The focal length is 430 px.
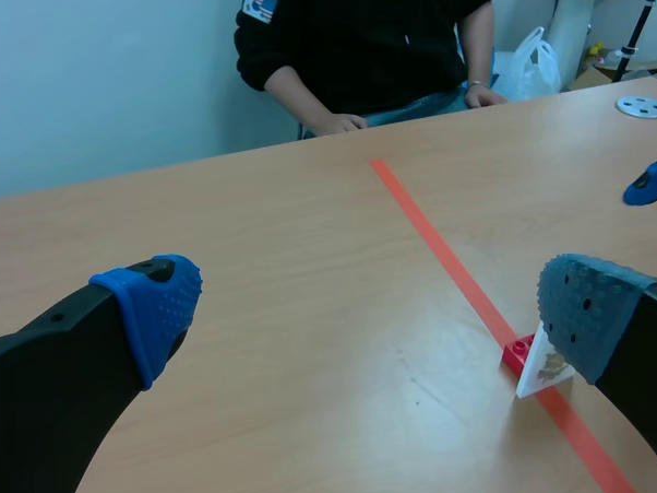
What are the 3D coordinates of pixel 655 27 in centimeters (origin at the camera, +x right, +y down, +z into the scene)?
(185.5, -124.1, 239.5)

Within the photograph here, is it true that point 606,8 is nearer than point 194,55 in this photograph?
No

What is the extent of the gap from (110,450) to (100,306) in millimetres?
315

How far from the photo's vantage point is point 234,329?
40.9 cm

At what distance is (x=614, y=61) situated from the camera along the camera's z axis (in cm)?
245.6

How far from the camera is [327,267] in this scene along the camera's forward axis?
464 mm

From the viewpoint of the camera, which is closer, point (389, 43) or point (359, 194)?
point (359, 194)

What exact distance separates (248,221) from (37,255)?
25.0cm

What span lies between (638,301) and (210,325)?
0.384 meters

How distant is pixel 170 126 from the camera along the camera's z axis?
1034 millimetres

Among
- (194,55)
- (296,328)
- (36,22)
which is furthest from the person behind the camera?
(194,55)

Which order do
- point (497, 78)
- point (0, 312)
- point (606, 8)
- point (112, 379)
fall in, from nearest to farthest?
point (112, 379) → point (0, 312) → point (497, 78) → point (606, 8)

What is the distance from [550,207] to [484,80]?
2.209 ft

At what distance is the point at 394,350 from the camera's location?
0.381m

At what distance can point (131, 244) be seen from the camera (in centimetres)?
51.3

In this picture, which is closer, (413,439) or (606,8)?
(413,439)

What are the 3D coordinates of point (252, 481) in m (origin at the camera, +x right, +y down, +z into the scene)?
(-0.055, 0.170, 0.306)

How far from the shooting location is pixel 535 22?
2636 mm

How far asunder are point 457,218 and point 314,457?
322 millimetres

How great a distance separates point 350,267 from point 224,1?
783mm

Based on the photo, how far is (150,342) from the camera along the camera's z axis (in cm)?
9.4

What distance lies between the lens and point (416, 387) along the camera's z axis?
35.3 cm

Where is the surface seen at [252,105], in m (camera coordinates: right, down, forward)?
(-0.196, -0.365, 1.120)
